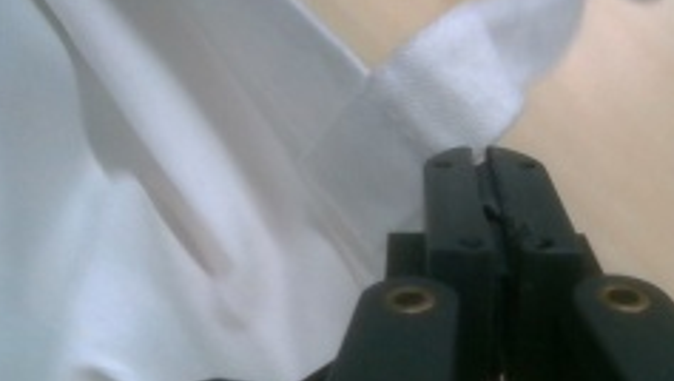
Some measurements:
1. As seen in the photo, which lies farther from the camera: the point at (621, 356) or the point at (664, 46)?
Measured from the camera, the farther of the point at (621, 356) and the point at (664, 46) is the point at (664, 46).
2. Camera distance of the point at (658, 234) (centimetres)? Round it.
Along the camera's viewing axis, the point at (658, 234) is 21 cm out.
3. Estimate how far from the lens the point at (189, 228) is. Use centimetres. Round it.
The photo places the point at (189, 228) at a depth of 18 cm.
4. How far is the point at (595, 302) from where the picture was taken (centimetres)? Round it.
The point at (595, 302) is at a depth of 7 cm.
5. Give the depth of the point at (573, 325) relative to the camera. Use centimetres. Round it.
The distance between the camera and the point at (573, 325) comes out to 7 cm.
6. How far away from the viewer does the point at (530, 373) sit (centimetres)? Round it.
Along the camera's viewing axis, the point at (530, 373) is 8 cm out.
7. How much distance lies between the point at (621, 356) and the point at (595, 302), point to point (centimetres)? Round it.
The point at (595, 302) lies at a distance from the point at (621, 356) of about 1 cm.
8. Distance of the point at (189, 228) relative to the point at (664, 46) (centimetres)? Round it.
The 3D distance between the point at (664, 46) and the point at (189, 228) comes to 21 cm.
